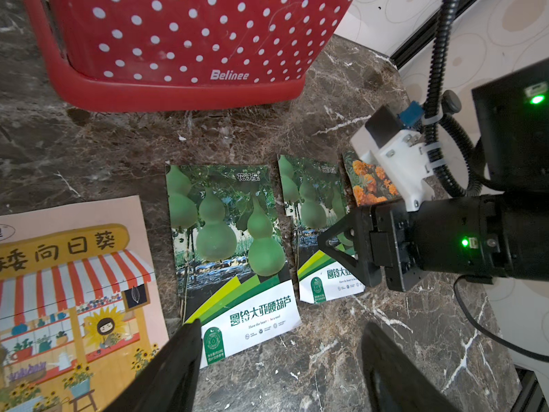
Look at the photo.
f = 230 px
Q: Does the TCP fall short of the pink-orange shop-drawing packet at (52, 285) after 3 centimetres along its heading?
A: yes
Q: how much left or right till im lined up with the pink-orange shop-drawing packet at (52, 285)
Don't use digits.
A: left by sixteen centimetres
